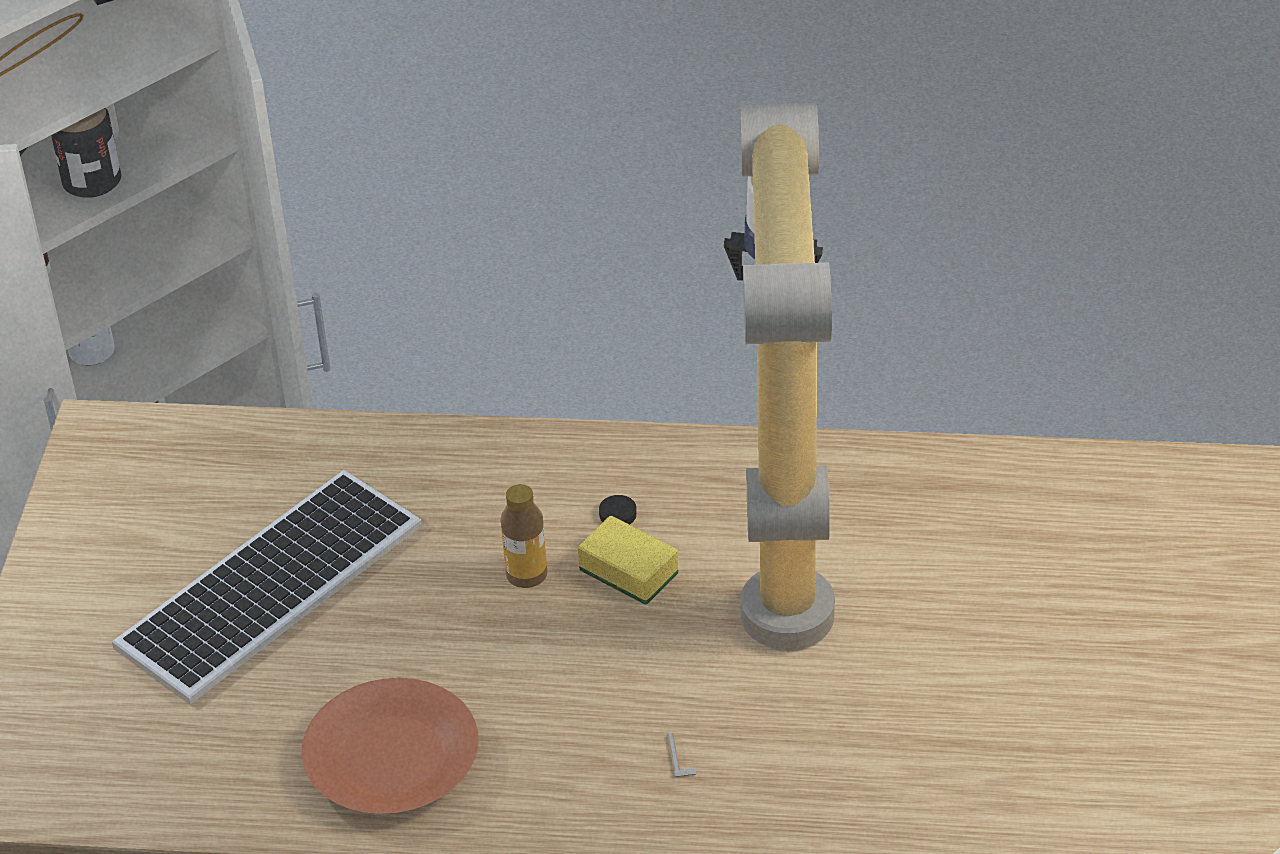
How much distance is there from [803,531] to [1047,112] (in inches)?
91.20

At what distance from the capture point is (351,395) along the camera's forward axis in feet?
15.300

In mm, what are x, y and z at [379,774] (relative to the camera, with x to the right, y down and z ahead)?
(-277, 369, 3013)

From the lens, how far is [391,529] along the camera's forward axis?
326.2 centimetres

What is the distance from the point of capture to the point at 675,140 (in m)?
5.132

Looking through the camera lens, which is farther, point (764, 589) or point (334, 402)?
point (334, 402)

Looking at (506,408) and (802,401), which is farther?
(506,408)

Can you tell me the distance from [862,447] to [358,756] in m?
0.729

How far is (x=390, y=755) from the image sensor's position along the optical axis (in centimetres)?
303.1

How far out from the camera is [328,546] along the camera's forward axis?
10.657 ft

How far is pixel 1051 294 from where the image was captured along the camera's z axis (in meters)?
4.785

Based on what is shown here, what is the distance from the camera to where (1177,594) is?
124.65 inches

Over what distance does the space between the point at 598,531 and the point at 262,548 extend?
1.270 feet

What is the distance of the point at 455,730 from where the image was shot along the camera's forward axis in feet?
9.983

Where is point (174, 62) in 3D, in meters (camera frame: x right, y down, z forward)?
(-0.667, -0.522, 4.066)

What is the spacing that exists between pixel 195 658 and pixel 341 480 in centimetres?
30.9

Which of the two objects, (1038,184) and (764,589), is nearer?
(764,589)

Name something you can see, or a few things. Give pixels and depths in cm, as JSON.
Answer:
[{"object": "plate", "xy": [390, 745], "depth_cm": 304.1}, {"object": "cap", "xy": [618, 508], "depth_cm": 328.2}]
